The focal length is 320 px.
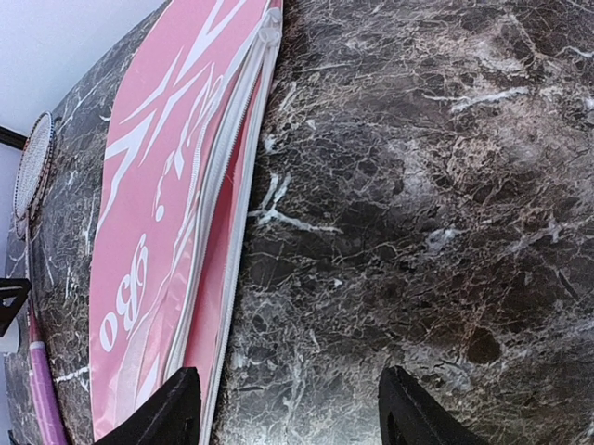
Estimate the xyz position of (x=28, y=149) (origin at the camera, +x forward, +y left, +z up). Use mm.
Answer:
(528, 577, 162)

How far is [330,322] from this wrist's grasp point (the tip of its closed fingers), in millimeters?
65

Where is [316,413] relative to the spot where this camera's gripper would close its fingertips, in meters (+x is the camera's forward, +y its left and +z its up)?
(0.053, -0.014, -0.048)

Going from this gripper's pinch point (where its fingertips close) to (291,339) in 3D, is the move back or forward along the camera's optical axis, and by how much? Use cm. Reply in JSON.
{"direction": "forward", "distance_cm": 7.0}

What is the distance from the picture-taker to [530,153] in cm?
12.3

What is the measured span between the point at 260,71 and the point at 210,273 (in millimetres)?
135

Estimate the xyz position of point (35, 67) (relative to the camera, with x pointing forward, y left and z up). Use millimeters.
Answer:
(438, 501, 309)

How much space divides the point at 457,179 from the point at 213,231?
0.445ft

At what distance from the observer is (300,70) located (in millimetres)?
203

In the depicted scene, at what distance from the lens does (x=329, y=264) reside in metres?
0.163

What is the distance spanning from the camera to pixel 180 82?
0.257 meters

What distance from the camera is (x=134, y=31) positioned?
0.389 m

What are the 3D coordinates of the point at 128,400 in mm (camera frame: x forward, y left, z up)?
(207, 129, -143)

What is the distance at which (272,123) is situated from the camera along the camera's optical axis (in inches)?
8.00

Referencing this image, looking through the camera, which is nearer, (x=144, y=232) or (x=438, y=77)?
(x=438, y=77)

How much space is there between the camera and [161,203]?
0.225 metres

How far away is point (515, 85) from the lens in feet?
0.429

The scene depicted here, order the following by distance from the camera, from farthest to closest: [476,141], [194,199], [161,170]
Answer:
[161,170] → [194,199] → [476,141]

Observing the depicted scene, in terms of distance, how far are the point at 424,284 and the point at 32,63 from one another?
72.0 centimetres

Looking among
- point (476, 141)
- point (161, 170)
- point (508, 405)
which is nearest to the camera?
point (508, 405)

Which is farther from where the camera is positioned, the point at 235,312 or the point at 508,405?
the point at 235,312

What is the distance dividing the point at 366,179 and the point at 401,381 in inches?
4.28

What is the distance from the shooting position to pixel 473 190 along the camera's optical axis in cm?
13.4

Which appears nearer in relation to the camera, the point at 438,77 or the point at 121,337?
the point at 438,77

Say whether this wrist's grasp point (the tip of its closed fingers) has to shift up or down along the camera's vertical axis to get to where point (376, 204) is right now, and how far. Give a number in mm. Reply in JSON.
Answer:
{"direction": "up", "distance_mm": 61}

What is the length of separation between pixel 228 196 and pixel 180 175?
0.054 metres

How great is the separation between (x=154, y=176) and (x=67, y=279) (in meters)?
0.199
